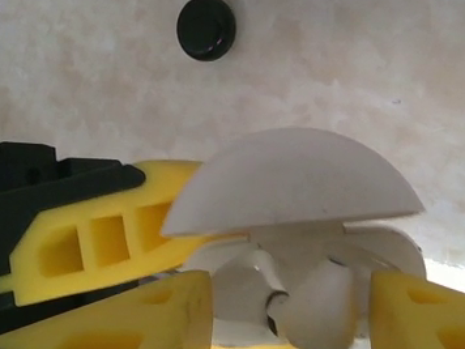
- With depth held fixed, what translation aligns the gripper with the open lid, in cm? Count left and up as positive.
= (0.1, 1.6)
